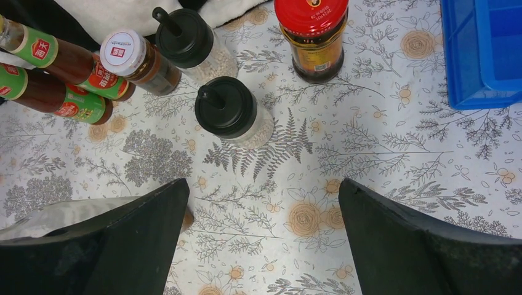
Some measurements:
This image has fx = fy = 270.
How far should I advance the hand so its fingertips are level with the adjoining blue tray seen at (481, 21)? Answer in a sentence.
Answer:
In the pointing direction, the distance still to close between the jaws and the adjoining blue tray seen at (481, 21) is 16.5 cm.
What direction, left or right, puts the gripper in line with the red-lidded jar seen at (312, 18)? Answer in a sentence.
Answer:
Measured against the claw, the red-lidded jar seen at (312, 18) lies right.
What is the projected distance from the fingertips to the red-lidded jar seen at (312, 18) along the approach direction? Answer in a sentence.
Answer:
For the fingertips to be even with the red-lidded jar seen at (312, 18), the arm must advance 15.3 cm.
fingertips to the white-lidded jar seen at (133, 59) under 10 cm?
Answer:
No
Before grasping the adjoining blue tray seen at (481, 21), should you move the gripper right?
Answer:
Yes
